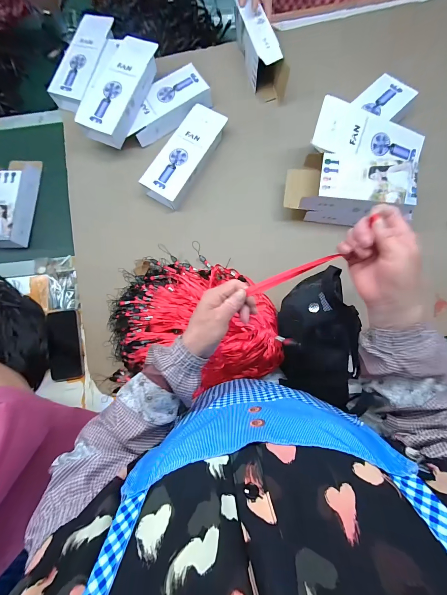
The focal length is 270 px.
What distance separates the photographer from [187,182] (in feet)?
2.133

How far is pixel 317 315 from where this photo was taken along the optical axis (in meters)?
0.546

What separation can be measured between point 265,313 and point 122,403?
0.327 m

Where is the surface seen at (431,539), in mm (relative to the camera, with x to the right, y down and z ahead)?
(135, 158, 174)

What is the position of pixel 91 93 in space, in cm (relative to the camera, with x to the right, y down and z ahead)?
(-34.3, -52.9, 69.2)

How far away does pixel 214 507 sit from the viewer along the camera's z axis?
19.6 cm

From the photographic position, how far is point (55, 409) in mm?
499

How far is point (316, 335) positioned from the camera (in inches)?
22.27

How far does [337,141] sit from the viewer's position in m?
0.557

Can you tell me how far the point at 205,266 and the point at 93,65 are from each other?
61.3cm

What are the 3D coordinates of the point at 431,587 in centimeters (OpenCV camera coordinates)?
(11.9, 16.6, 15.3)

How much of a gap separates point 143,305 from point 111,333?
11.7cm

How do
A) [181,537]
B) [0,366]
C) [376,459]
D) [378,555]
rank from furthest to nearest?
[0,366], [376,459], [181,537], [378,555]

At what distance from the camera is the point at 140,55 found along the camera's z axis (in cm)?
62.6

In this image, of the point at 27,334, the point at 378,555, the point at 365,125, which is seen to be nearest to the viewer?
the point at 378,555

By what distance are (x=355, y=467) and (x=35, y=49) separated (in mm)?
1285

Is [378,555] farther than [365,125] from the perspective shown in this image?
No

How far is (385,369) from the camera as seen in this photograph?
330 mm

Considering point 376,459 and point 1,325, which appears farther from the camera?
point 1,325

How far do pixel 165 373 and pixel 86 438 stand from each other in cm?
12.9

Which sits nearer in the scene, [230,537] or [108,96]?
[230,537]

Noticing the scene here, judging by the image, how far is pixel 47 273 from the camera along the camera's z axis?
2.224 feet

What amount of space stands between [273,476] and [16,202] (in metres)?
0.818
